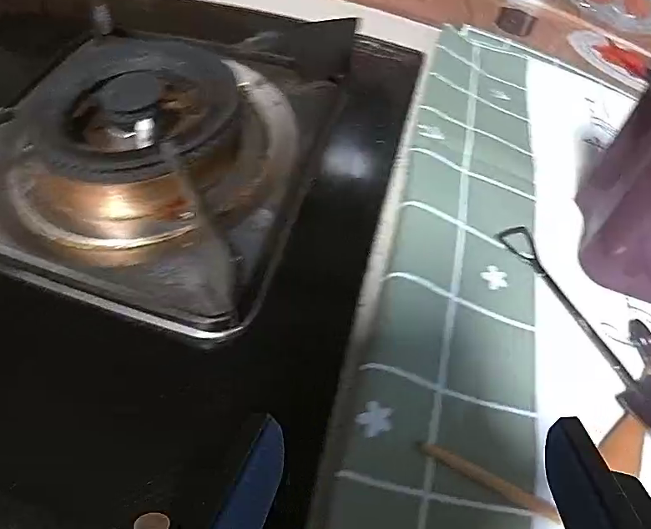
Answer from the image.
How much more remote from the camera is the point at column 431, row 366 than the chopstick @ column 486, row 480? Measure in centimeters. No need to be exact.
3
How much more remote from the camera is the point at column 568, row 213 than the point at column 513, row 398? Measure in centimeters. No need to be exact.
9
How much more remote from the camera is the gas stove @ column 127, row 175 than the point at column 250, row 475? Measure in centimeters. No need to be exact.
13
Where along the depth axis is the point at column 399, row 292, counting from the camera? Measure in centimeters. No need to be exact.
24
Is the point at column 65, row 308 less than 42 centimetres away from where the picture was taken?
Yes.
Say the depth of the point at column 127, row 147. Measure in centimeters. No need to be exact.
23
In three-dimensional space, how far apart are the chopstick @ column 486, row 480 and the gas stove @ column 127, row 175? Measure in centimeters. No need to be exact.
20
